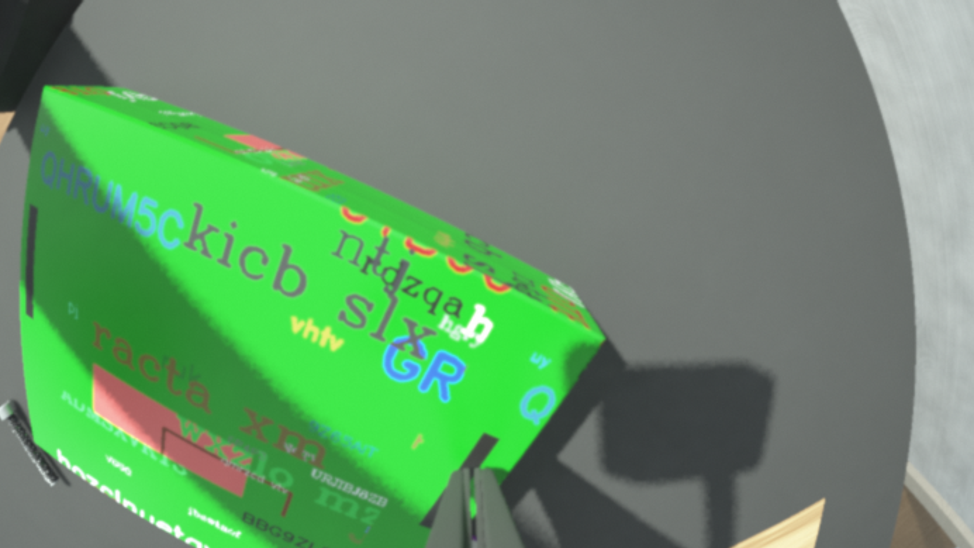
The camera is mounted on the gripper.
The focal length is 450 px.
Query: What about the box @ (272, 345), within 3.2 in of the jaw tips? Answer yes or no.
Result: Yes.
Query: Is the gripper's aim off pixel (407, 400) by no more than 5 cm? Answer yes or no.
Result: Yes.
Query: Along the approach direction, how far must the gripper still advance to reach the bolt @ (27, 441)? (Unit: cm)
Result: 4 cm more.
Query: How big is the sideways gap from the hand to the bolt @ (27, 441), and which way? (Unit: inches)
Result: 9 in to the left.
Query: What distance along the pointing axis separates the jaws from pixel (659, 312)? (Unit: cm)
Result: Looks like 4 cm.
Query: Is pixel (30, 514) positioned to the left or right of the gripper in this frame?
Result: Left, no doubt.
